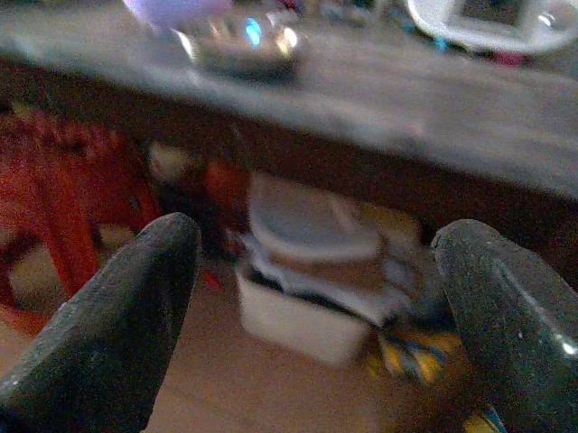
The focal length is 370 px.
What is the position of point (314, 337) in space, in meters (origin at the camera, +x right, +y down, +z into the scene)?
(0.058, 0.293, 0.840)

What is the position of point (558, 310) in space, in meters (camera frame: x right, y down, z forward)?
(0.046, 0.017, 0.061)

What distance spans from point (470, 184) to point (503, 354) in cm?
25.1

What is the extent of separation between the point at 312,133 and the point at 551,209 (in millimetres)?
200

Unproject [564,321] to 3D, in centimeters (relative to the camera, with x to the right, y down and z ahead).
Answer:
(4.5, 1.8, 6.0)

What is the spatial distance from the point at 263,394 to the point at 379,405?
27.3cm

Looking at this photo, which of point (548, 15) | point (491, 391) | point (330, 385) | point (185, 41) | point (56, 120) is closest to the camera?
point (491, 391)

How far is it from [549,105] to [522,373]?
0.451 metres

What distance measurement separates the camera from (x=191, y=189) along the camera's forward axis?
101.8 cm

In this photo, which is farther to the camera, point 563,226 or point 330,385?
point 330,385

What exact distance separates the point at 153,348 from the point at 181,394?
86.8 centimetres

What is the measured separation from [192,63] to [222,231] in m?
0.743

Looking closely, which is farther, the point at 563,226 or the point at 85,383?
the point at 563,226

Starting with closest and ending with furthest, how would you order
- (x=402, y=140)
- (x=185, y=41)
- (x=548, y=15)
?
1. (x=402, y=140)
2. (x=185, y=41)
3. (x=548, y=15)

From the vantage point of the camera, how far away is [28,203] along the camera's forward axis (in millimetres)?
585

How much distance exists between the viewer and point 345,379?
881mm

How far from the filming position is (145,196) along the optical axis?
0.813m

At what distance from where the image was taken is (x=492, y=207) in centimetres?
30.5

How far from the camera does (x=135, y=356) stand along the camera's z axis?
0.065m

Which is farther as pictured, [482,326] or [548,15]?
[548,15]

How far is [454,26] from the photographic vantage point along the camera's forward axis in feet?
1.869

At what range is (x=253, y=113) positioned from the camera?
0.310m

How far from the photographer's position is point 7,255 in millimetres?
829
